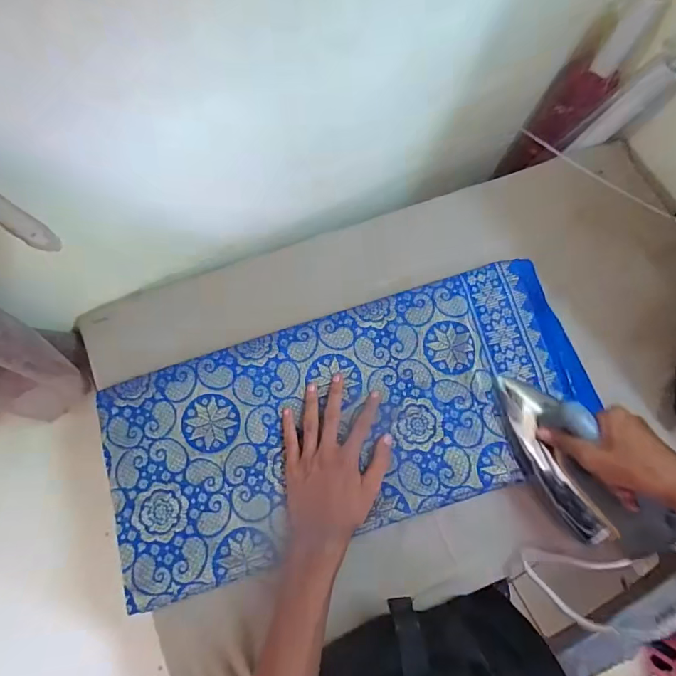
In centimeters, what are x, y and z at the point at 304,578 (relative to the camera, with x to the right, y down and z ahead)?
(-3.3, 23.2, 43.4)

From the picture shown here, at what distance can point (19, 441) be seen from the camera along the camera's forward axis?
24.72 inches

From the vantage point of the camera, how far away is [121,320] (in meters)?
0.59

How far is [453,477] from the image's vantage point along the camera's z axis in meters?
0.51

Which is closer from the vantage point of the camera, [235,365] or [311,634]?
[311,634]

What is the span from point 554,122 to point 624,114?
3.94 inches

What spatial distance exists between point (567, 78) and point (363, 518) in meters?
0.67

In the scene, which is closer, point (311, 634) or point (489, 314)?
point (311, 634)

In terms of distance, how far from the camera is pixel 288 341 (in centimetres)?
56.2

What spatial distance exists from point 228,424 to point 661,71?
0.69 m

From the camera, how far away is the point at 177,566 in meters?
0.49

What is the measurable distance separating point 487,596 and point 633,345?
369 mm

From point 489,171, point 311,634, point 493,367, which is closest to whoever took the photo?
point 311,634

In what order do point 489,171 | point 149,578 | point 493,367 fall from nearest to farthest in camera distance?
point 149,578 → point 493,367 → point 489,171

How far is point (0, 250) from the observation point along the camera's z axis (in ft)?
1.36

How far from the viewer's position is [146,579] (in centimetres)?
48.0

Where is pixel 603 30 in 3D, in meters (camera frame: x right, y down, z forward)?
(0.342, -0.396, 0.580)

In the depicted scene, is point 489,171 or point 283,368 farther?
point 489,171

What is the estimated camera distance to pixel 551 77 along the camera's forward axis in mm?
650

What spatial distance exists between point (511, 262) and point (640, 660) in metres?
0.78

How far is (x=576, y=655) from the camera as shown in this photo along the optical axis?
825 mm

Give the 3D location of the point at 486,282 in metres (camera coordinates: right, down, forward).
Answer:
(0.194, -0.073, 0.588)

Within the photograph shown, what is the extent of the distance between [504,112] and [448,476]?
546mm
